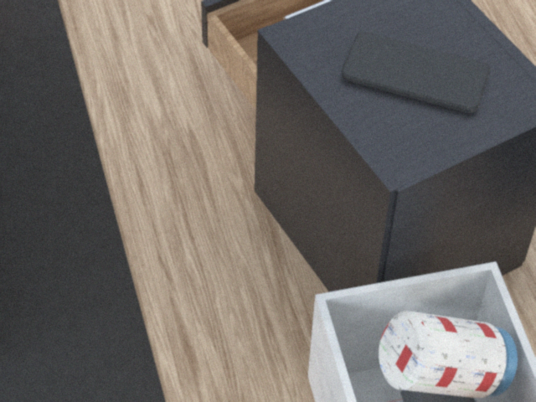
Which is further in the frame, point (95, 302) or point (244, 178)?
point (95, 302)

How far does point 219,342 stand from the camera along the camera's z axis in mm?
1501

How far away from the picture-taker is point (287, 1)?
5.416ft

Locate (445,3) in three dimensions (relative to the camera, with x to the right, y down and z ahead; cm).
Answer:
(20.0, -22.3, 144.4)

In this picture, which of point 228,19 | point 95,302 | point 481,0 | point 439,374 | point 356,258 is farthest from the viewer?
point 95,302

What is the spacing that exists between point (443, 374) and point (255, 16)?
23.27 inches

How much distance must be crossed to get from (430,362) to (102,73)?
0.728m

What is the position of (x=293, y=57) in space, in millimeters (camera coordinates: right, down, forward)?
(28, -156, 1387)

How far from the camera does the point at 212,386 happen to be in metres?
1.466

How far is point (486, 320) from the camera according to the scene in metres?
1.413

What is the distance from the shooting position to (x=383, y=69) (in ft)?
4.489

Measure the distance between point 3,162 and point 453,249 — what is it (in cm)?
127.7

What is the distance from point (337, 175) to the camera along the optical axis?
1378 millimetres

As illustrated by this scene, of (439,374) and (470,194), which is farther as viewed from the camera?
(470,194)

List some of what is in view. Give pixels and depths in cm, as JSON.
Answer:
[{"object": "jar", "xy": [446, 355], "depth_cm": 124.9}]

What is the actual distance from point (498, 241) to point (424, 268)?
112mm

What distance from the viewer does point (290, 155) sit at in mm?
1478

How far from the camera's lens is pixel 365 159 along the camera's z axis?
1.302 meters
